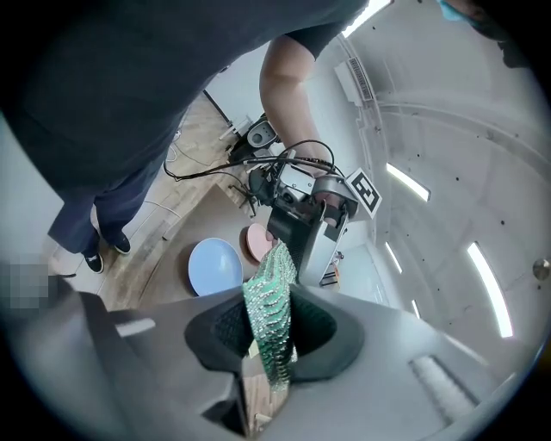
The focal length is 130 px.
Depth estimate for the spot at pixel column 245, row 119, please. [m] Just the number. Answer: 2.56
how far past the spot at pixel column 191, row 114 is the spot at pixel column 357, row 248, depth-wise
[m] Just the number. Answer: 3.55
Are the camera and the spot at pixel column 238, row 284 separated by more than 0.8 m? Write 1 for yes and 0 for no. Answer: 0
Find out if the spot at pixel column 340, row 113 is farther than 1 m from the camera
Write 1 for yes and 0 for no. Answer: 1
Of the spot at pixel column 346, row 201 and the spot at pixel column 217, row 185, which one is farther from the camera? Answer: spot at pixel column 217, row 185
